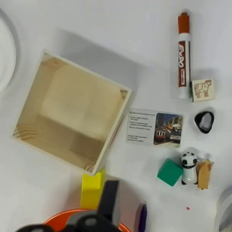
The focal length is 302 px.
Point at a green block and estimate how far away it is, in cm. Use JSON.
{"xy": [170, 172], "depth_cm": 45.7}
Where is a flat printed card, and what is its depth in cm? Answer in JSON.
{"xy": [154, 128], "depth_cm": 47.5}
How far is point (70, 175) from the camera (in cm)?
49.7
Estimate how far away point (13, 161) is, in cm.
50.0
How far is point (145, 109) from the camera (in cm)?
47.1
